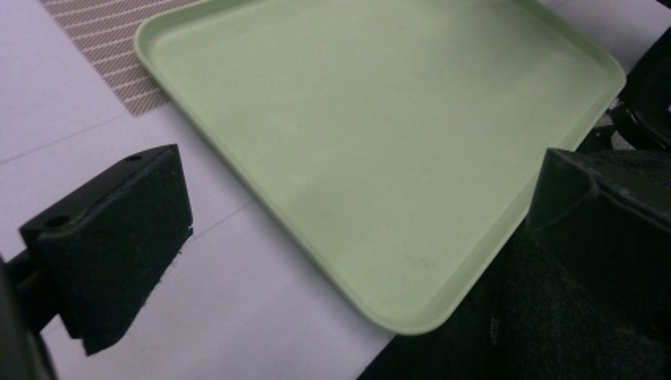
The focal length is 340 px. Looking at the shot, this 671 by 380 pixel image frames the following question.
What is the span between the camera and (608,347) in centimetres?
20.4

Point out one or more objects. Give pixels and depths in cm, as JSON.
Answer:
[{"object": "tray", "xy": [380, 102], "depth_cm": 25.6}]

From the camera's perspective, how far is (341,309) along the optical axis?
0.179 meters

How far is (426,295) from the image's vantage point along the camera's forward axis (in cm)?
19.0

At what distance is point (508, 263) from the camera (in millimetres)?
264

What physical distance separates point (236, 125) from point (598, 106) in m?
0.322

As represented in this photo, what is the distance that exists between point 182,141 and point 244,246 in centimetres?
7.7

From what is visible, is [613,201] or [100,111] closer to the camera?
[613,201]

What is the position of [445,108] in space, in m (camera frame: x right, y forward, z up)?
(0.088, 0.269, 0.064)

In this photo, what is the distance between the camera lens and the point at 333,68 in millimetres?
261

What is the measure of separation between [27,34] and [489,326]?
367 mm

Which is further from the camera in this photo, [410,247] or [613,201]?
[410,247]

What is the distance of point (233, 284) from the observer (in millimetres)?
173

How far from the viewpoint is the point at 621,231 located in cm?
6.1

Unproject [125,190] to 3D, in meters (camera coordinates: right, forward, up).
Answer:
(-0.040, 0.065, 0.000)

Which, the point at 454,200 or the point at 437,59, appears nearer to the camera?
the point at 454,200

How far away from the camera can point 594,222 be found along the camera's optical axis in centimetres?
6.6
